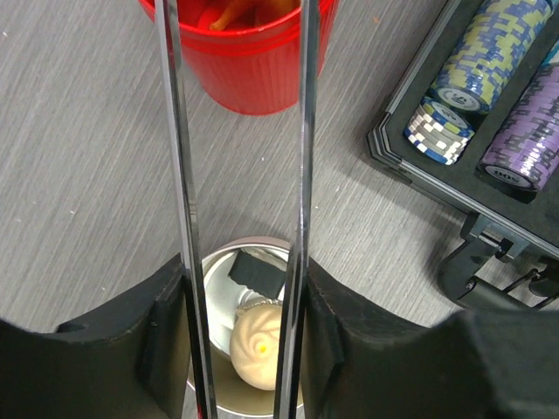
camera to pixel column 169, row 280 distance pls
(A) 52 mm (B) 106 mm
B
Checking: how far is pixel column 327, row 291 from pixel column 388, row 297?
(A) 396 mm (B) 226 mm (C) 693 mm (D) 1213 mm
B
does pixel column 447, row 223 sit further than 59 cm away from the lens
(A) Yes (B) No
B
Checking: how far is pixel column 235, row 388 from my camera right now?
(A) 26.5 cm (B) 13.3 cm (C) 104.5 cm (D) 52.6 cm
A
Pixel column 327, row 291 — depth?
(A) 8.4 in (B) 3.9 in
B
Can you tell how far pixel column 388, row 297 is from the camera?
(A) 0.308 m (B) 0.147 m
A
